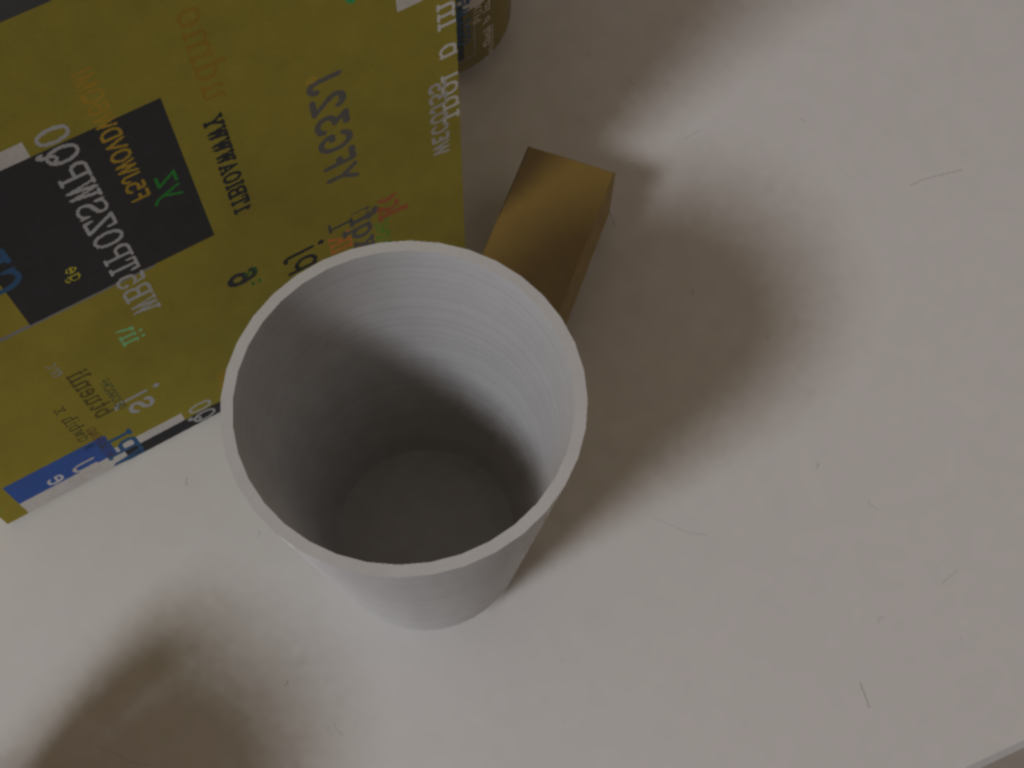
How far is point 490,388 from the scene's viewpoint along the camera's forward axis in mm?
362

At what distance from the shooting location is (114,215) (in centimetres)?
30.3

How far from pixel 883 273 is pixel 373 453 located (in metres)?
0.194

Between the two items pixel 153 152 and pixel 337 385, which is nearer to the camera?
pixel 153 152

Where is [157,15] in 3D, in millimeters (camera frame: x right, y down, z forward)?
(-74, -77, 258)

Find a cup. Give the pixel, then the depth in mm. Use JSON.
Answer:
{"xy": [406, 424], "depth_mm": 392}

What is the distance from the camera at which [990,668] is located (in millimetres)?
385

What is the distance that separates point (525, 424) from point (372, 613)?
0.253ft

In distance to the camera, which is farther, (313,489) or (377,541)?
(377,541)

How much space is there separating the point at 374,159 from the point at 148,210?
67 millimetres

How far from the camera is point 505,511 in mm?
399

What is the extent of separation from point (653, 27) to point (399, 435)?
20.4 centimetres

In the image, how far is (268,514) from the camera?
0.941ft

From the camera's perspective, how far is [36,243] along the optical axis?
0.295 m

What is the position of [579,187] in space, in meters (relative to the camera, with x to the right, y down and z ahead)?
(0.023, -0.068, 0.424)

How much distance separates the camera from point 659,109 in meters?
0.471

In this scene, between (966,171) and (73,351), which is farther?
(966,171)

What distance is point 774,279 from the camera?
0.441 metres
